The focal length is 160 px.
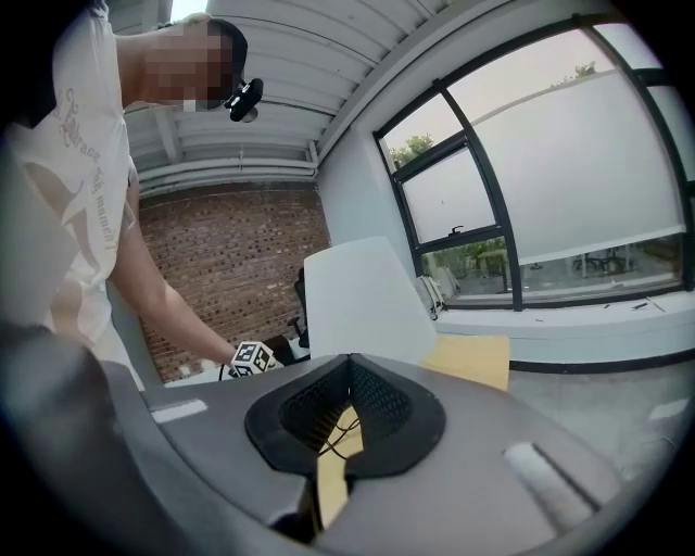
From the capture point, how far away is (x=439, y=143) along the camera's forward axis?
1.149 metres

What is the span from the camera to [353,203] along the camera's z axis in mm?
1888

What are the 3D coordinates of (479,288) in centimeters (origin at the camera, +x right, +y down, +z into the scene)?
(120.5, 15.4, 130.3)

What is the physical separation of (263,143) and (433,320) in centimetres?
289.3

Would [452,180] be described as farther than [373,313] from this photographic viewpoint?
Yes

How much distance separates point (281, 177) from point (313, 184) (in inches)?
20.94

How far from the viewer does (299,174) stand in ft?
6.615

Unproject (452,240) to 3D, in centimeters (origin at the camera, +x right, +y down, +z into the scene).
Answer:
(94.1, -29.0, 136.6)

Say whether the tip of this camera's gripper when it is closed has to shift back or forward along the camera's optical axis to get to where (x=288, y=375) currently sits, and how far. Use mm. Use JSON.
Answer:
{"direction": "back", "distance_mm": 28}

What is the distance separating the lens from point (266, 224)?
1961mm

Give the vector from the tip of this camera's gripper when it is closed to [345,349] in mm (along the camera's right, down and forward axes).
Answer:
(1, 45, 90)

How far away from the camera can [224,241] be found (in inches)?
64.89

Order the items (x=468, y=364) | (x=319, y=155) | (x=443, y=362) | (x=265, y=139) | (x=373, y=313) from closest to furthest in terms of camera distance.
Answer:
(x=373, y=313)
(x=468, y=364)
(x=443, y=362)
(x=265, y=139)
(x=319, y=155)

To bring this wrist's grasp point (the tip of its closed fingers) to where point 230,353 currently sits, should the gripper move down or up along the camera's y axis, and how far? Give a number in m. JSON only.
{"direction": "down", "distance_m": 0.158}

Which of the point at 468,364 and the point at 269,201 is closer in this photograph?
the point at 468,364

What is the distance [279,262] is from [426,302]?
1761 mm

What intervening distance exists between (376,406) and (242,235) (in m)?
2.226

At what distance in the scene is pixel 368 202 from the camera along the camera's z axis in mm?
1696

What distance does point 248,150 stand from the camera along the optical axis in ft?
5.460

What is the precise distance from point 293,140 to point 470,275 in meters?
2.673

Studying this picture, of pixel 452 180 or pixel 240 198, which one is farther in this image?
pixel 240 198

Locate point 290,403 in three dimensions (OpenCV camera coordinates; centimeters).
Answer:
(-2.9, 6.3, 6.4)

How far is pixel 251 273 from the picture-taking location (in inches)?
70.94

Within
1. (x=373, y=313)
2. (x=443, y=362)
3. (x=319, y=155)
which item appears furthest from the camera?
(x=319, y=155)

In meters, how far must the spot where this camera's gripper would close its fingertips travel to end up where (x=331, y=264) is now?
0.134

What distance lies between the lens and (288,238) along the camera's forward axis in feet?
6.911

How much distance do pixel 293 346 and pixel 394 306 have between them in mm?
1845
